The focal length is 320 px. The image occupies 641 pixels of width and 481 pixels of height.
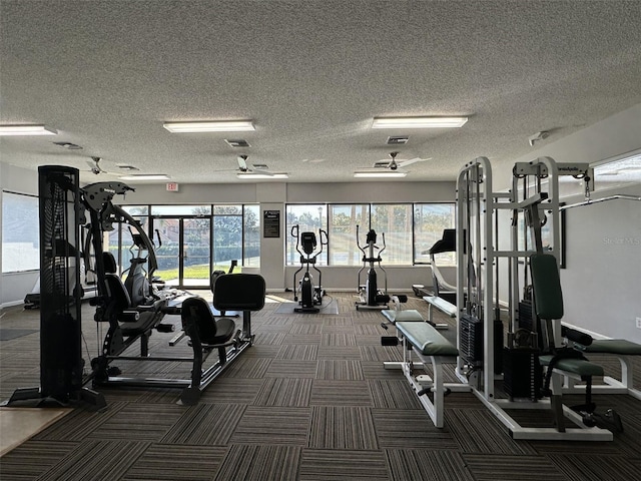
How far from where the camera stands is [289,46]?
252 centimetres

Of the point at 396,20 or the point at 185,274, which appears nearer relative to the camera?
the point at 396,20

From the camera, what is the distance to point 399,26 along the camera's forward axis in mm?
2283

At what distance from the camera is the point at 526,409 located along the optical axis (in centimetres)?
254

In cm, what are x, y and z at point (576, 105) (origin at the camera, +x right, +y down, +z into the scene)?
(289, -152, 362)

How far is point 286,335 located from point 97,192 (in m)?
2.86

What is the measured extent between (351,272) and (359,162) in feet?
10.3

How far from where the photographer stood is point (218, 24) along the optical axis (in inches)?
88.8

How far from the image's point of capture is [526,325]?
8.80 ft

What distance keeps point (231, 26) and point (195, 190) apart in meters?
6.79

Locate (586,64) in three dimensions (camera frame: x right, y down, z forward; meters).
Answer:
(2.28, -1.51, 2.76)

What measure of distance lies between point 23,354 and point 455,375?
4.89 meters

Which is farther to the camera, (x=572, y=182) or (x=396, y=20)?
(x=572, y=182)

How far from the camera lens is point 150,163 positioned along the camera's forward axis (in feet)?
20.7

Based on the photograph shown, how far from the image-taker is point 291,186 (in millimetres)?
8352

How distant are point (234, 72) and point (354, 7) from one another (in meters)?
1.28

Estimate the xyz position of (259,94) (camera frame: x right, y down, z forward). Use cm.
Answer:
(-63, -153, 336)

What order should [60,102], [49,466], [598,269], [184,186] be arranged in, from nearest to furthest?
[49,466] → [60,102] → [598,269] → [184,186]

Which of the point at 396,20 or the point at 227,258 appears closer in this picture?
the point at 396,20

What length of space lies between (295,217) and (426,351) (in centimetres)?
654

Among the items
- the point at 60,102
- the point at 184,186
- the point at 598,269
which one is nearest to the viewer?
the point at 60,102

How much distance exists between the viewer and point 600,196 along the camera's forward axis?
4145mm

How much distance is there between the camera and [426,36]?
239 centimetres
